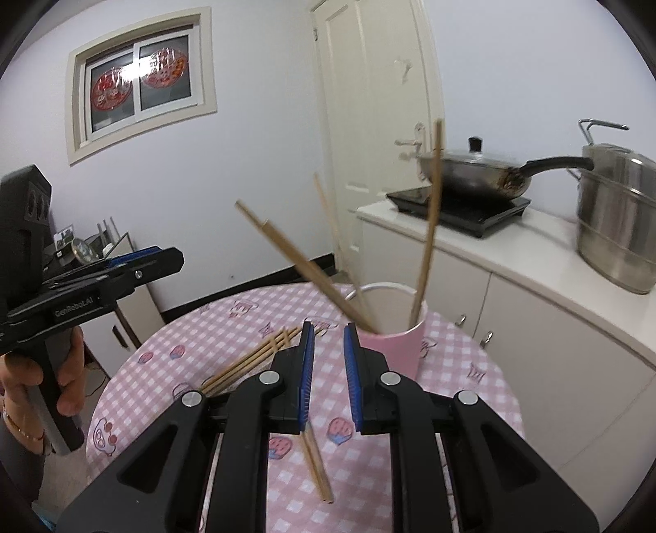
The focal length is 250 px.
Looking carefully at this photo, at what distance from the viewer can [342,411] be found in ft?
0.78

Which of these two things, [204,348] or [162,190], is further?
[162,190]

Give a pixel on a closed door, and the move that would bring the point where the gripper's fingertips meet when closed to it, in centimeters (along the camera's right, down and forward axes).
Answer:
(369, 123), offset (21.9, -77.3, 100.9)

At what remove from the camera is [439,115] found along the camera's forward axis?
775 mm

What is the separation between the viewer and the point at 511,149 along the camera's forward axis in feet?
1.94

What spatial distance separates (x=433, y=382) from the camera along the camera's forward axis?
252 millimetres

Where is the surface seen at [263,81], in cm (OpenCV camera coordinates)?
(-39.8, -116.5, 123.8)

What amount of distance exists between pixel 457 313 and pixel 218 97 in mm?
1605

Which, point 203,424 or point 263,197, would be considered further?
point 263,197

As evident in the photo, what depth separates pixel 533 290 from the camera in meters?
0.29

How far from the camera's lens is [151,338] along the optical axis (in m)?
0.36

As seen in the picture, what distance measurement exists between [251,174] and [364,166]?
27.37 inches

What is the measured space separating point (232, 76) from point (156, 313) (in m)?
1.54

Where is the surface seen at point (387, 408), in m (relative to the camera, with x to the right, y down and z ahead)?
(0.019, 0.044, 0.069)

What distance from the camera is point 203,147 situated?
4.137ft

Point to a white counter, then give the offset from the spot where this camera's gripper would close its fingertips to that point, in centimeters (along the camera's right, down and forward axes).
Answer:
(513, 254), offset (32.7, -5.9, 22.9)

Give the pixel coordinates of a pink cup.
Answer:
(394, 349)

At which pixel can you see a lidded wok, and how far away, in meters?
(476, 172), 0.433 meters

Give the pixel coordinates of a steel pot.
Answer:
(619,230)

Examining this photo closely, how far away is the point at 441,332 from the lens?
321mm

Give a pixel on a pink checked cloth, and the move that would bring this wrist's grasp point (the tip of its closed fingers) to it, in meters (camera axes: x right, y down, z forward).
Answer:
[472,369], offset (0.176, 0.087, 0.124)

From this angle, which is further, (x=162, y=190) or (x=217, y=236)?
(x=217, y=236)

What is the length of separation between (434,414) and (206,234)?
1629 millimetres
